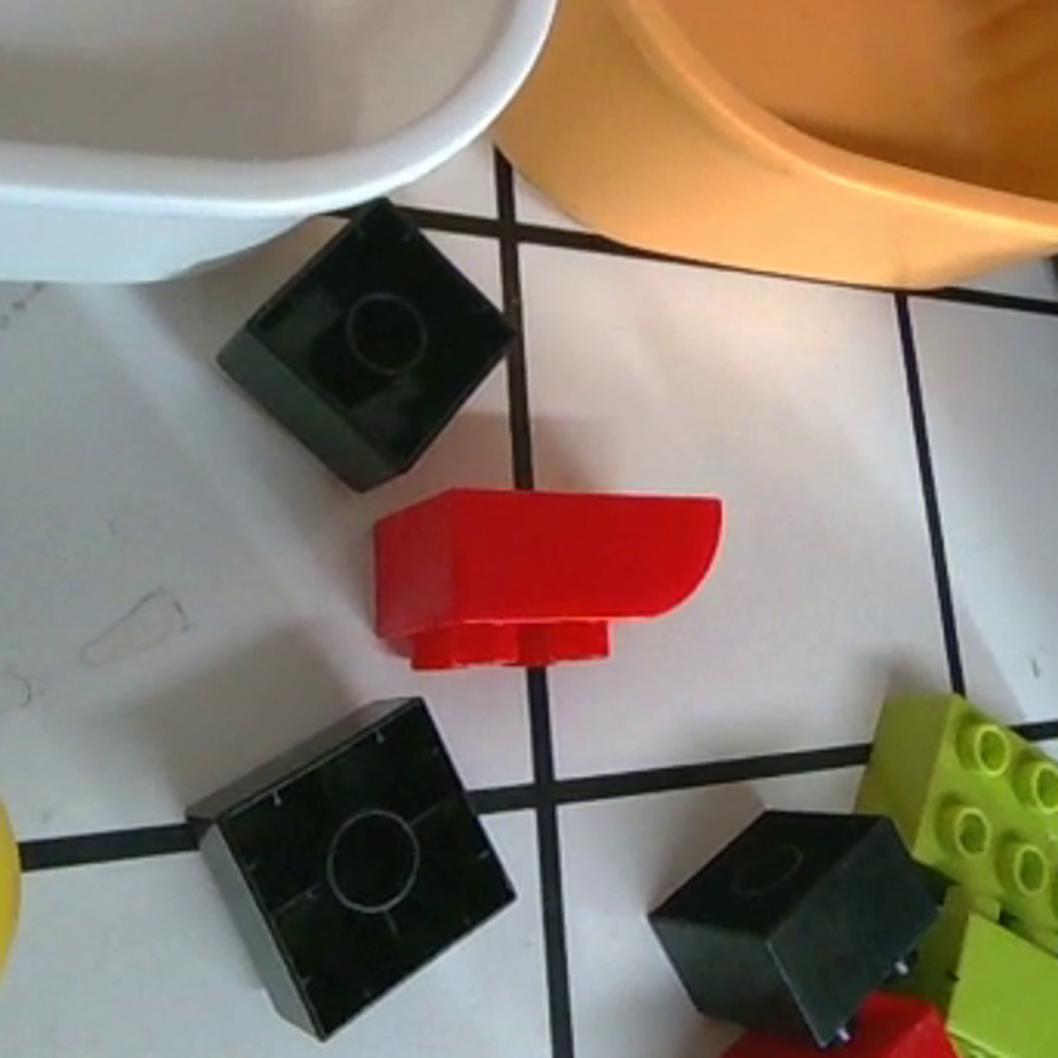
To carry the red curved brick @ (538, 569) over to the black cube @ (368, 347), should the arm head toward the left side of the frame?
yes

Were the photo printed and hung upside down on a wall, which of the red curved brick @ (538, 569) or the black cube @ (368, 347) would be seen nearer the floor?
the black cube

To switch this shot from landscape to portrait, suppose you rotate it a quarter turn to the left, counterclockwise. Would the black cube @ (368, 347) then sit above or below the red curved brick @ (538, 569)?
below

